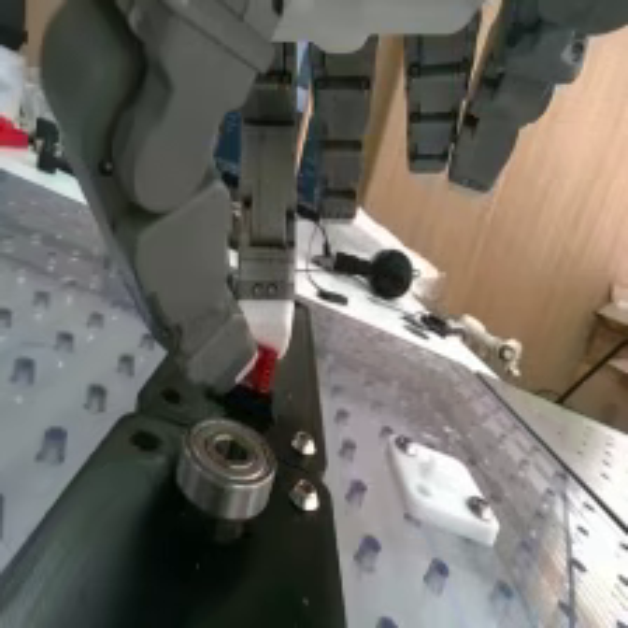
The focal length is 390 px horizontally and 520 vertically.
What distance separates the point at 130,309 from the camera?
203mm

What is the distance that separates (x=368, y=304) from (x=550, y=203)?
2.42 metres

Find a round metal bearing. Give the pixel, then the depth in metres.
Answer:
(228, 469), 0.090 metres

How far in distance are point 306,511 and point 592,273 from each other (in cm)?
335.1

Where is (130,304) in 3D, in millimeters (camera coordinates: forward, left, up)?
(208, 102, 4)

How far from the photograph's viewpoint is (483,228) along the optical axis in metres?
2.61

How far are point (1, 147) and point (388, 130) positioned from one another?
206.0 cm

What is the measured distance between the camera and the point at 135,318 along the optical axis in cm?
19.7

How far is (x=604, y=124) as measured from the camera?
8.536 ft

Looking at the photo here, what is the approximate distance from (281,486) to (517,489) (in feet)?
0.48

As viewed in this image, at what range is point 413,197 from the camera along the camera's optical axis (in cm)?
250.4

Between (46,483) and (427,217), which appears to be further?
(427,217)

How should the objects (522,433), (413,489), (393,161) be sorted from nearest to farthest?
1. (413,489)
2. (522,433)
3. (393,161)

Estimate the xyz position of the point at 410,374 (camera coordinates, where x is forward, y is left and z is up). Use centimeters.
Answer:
(30.2, -7.3, -3.6)

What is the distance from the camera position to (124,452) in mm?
103

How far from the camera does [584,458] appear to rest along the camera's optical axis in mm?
294

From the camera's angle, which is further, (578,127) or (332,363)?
(578,127)

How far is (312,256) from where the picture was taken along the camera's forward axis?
1.07 m
